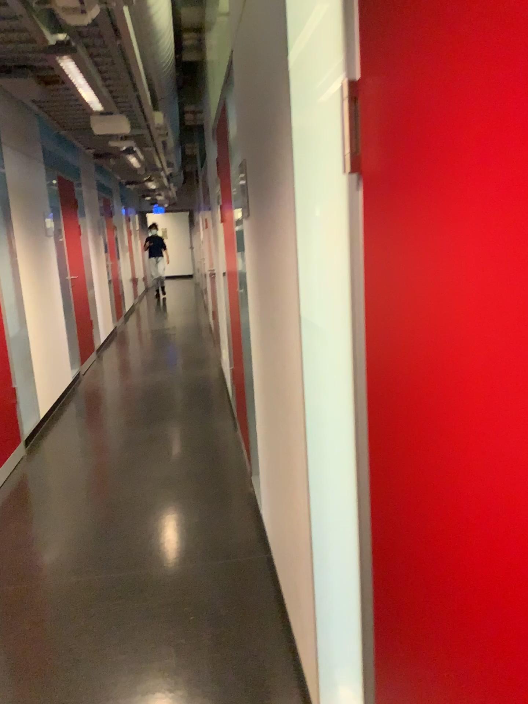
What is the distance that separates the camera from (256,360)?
206 cm

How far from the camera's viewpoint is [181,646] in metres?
2.07

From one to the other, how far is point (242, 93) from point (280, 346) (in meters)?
1.26

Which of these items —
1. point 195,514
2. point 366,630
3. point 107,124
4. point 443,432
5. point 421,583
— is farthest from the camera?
point 107,124

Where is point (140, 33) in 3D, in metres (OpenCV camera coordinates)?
(-0.70, -1.77, 3.32)

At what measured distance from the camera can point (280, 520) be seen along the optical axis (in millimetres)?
2148

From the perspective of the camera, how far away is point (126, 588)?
243 centimetres

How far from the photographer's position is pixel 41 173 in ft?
15.8

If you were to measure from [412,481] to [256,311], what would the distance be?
1288 mm

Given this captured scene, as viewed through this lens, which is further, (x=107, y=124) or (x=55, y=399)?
(x=55, y=399)

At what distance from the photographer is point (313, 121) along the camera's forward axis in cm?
108

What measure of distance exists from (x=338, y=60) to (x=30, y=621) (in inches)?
89.1

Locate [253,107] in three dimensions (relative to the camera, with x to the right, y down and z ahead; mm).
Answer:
(-37, -903, 2223)

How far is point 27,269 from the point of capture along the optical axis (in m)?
4.51

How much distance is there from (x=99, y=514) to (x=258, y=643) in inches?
52.8

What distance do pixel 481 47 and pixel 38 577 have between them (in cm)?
267

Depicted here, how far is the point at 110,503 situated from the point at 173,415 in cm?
149

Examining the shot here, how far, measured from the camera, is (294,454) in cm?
177

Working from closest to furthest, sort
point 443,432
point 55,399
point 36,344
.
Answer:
point 443,432 < point 36,344 < point 55,399

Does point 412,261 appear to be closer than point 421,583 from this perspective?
Yes

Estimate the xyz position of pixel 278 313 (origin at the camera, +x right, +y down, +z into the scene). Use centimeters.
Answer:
(4, -9, 175)

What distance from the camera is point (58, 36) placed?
8.49ft

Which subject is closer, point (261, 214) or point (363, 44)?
point (363, 44)
